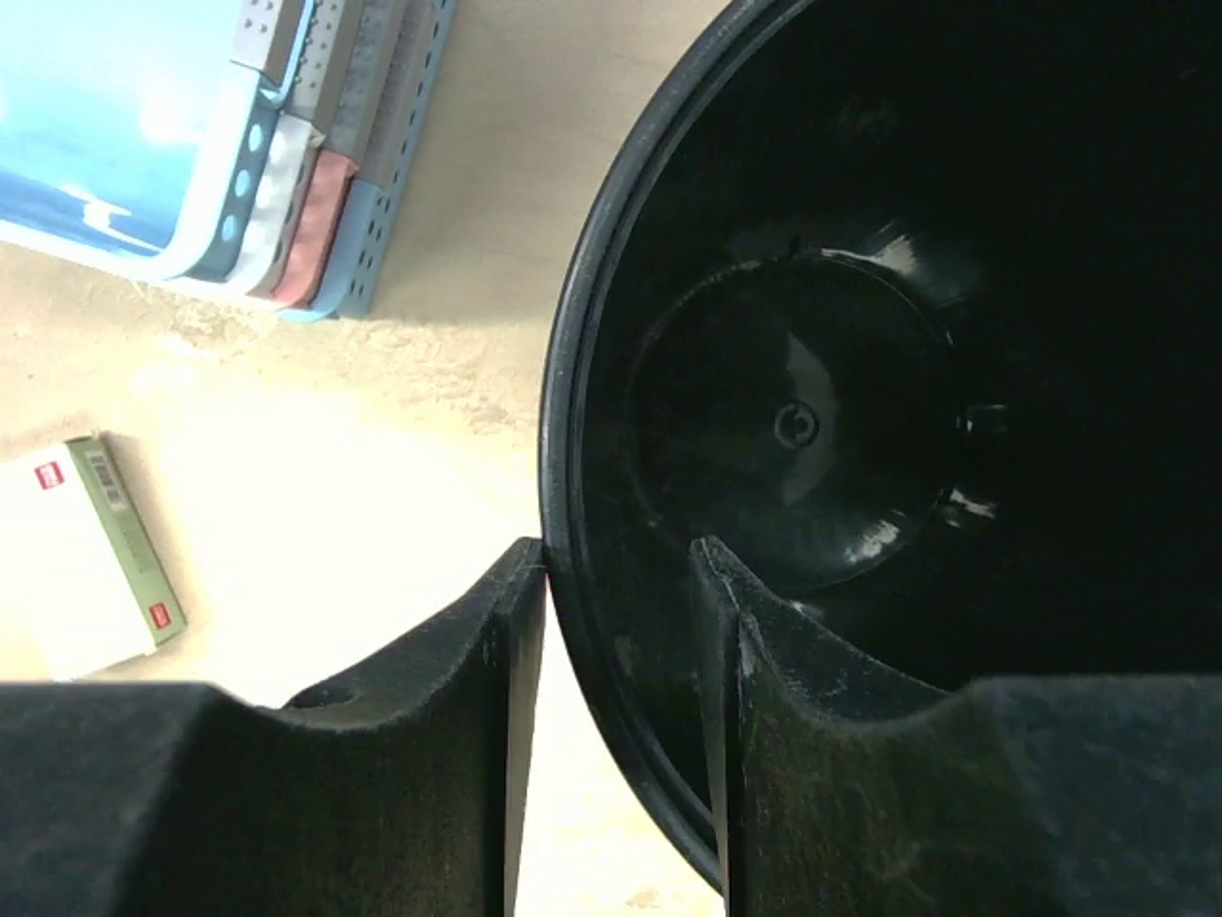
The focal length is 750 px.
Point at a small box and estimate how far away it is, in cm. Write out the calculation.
Pixel: (83, 574)
Endpoints: (21, 457), (115, 662)
Span in the image = sqrt((115 - 21)**2 + (662 - 457)**2) = 226 px
Actual span ~ 11.1 cm
Depth = focal length * actual span / span in the image = 750 * 11.1 / 226 = 36.8 cm
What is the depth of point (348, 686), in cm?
7.5
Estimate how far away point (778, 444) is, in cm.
27.4
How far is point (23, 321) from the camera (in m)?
0.392
